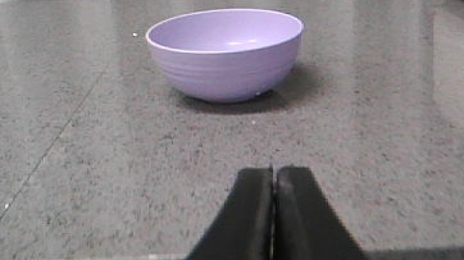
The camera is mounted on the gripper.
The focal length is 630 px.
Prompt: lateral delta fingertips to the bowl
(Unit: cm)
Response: Left by 4.0 centimeters.

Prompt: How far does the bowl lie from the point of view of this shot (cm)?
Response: ~47.5 centimeters.

